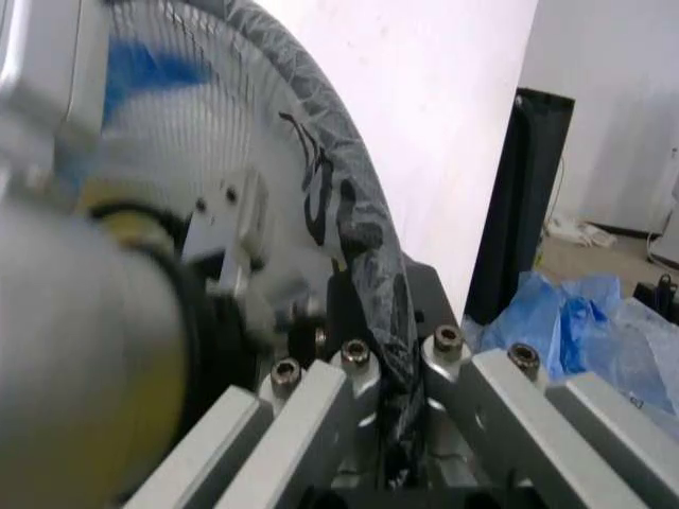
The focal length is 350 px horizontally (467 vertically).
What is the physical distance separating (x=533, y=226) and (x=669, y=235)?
2180mm

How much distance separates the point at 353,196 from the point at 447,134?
380 mm

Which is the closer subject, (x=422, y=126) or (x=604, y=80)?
(x=422, y=126)

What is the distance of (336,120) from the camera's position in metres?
0.104

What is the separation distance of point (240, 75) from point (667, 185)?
331.6 cm

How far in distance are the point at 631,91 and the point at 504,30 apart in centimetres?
260.8

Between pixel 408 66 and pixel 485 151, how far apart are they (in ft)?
0.449

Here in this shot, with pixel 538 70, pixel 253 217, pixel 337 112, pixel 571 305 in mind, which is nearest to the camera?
pixel 337 112

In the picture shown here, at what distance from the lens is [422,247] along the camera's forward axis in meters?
0.476

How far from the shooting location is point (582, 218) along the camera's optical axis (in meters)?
2.567

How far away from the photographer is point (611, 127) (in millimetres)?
2317

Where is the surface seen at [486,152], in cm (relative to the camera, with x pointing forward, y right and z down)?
(45.4, 20.1, -10.5)

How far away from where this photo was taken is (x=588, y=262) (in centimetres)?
211.3

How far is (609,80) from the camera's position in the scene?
2.208 metres

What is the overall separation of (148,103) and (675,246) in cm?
318.3

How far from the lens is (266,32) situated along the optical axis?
0.113 metres

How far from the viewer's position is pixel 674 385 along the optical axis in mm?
538

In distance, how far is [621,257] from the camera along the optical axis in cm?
226.9

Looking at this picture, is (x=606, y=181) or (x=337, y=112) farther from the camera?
(x=606, y=181)

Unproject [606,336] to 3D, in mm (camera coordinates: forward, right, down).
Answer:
(669, 534, 116)

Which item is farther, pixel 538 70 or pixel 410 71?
pixel 538 70

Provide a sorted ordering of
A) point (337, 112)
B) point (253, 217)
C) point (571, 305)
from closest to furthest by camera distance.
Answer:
point (337, 112)
point (253, 217)
point (571, 305)

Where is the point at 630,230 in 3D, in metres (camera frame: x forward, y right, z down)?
(2.543, 2.217, -0.153)
